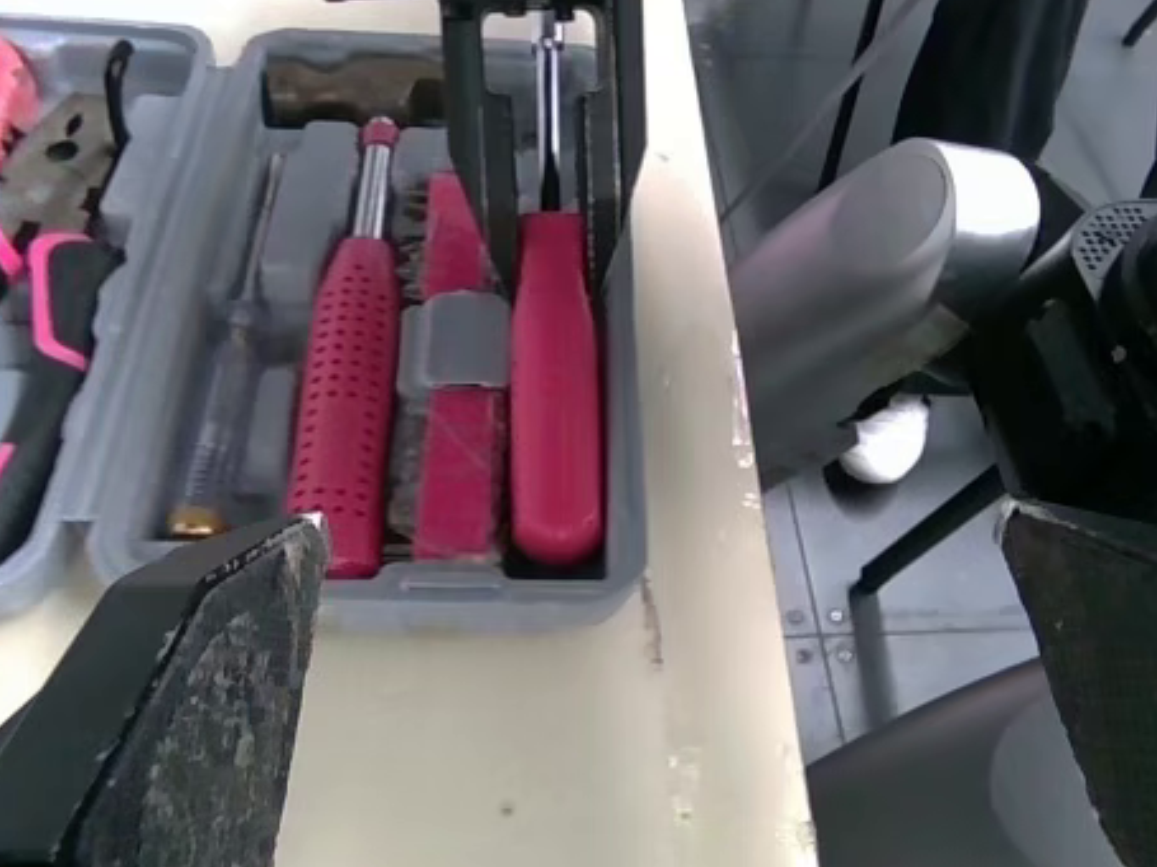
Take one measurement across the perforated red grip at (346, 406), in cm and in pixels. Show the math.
Physical size ~ 2.1 cm
Opposite edges: (300, 403), (392, 410)
Apparent size = sqrt((392 - 300)**2 + (410 - 403)**2) = 92 px
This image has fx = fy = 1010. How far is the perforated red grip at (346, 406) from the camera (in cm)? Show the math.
Depth = focal length * physical size / apparent size = 1010 * 2.1 / 92 = 23.1 cm
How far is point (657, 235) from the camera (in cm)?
29.3
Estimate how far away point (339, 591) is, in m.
0.21
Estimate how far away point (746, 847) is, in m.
0.20
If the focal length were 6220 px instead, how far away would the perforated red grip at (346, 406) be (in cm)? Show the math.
Depth = focal length * physical size / apparent size = 6220 * 2.1 / 92 = 142.0 cm
